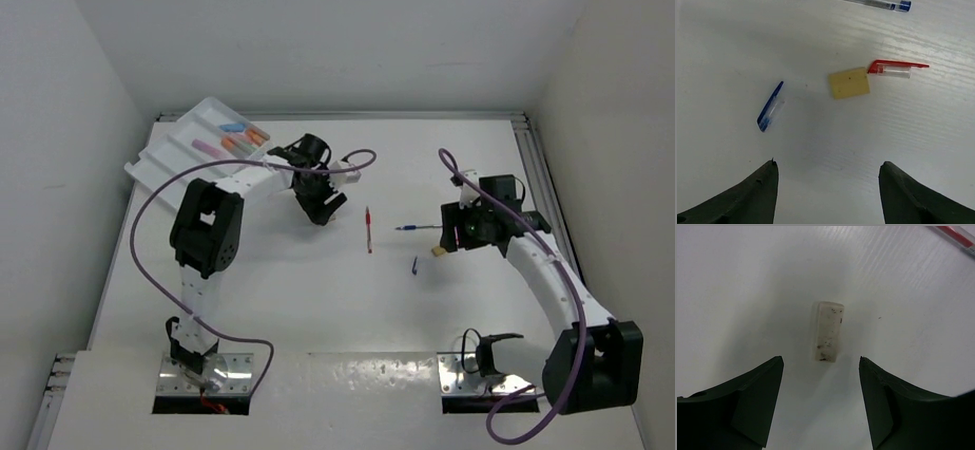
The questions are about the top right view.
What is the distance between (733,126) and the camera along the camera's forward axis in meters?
0.273

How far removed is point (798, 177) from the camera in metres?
0.276

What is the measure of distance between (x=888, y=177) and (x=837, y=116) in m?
0.140

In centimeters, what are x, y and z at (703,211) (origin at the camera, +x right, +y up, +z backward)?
(-3.6, -2.9, -8.2)

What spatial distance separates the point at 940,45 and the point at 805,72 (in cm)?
11.8

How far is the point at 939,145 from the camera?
0.251 meters

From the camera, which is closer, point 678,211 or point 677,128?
point 677,128

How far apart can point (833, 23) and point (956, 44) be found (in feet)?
0.342

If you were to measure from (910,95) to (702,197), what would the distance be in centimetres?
23.6

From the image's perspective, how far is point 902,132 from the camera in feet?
0.831

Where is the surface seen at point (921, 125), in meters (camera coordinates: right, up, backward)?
(0.086, -0.012, -0.250)

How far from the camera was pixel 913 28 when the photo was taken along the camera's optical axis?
0.234 m

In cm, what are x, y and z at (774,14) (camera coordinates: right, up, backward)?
(-4.4, 8.4, -24.7)

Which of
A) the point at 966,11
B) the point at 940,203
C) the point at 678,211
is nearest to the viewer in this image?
the point at 940,203

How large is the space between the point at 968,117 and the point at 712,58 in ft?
0.778

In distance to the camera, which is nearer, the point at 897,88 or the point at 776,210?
the point at 897,88

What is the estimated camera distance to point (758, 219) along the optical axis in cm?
10.5

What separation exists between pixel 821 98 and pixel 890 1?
10.0 cm

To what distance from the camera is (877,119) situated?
9.99 inches

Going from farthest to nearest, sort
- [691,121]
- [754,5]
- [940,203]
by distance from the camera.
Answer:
[691,121] > [754,5] > [940,203]

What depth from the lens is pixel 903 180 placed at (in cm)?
11.0

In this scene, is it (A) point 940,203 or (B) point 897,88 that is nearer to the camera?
(A) point 940,203

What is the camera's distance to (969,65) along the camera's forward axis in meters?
0.235
